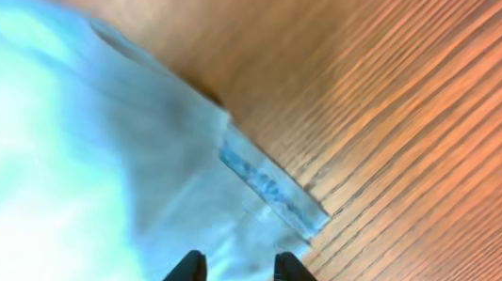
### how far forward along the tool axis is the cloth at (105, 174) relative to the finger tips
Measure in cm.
4.7

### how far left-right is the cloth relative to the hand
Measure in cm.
left: 6.0

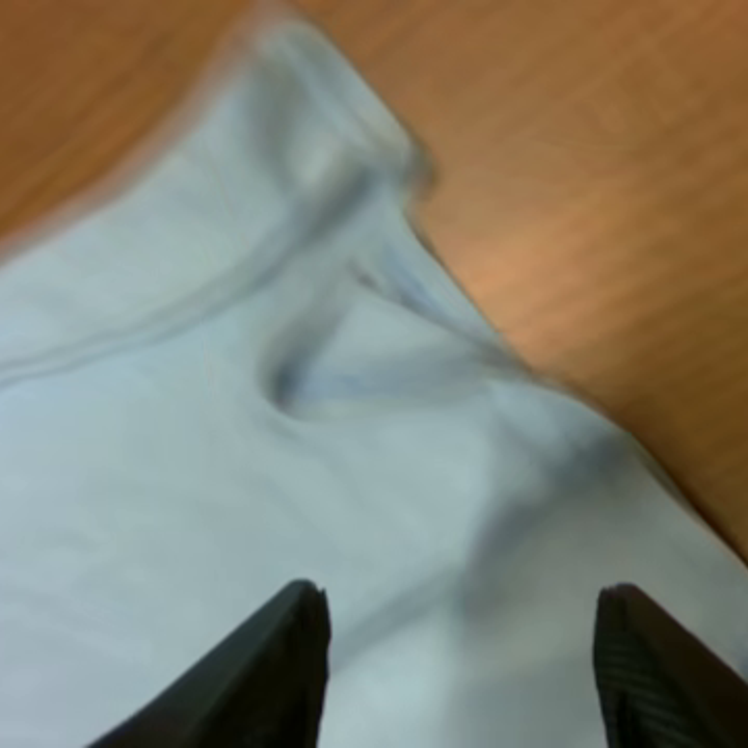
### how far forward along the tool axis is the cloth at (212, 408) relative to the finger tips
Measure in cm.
11.4

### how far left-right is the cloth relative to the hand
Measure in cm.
left: 7.8

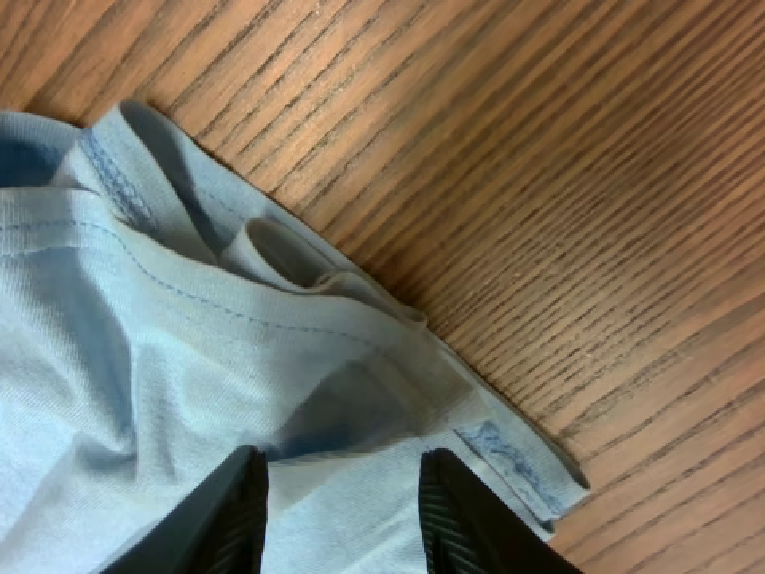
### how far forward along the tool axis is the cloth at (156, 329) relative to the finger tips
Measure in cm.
4.5

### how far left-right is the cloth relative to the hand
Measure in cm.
left: 4.8

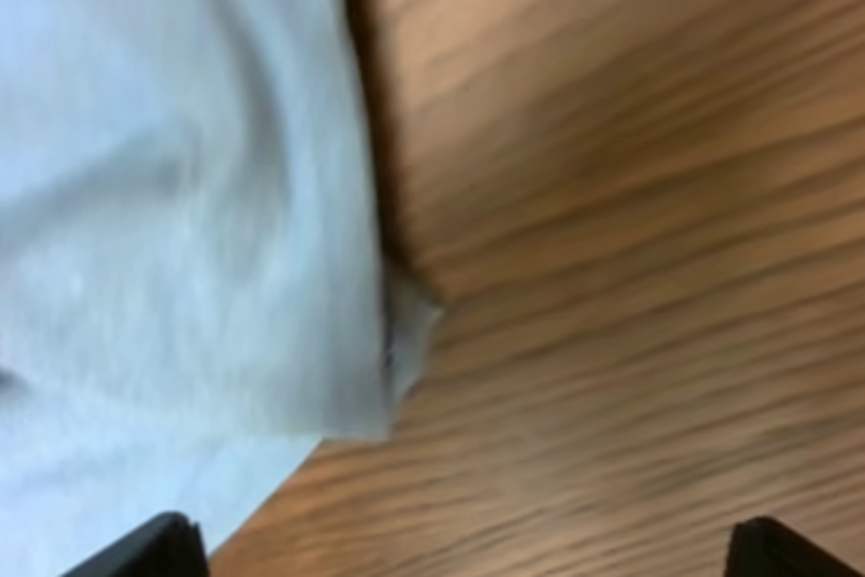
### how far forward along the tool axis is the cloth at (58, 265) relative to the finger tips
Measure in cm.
9.7

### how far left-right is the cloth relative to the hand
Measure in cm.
left: 10.1

